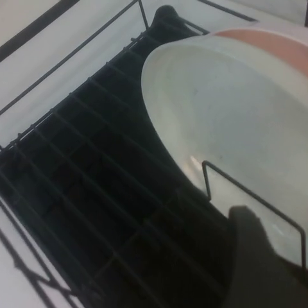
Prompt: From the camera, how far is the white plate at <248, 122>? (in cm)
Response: 25.3

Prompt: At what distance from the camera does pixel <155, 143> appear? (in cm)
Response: 39.3

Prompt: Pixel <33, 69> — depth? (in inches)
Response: 19.6

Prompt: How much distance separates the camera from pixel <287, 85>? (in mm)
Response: 177

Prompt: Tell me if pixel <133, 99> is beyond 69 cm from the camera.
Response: Nope

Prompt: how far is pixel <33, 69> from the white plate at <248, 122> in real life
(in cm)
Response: 33.8

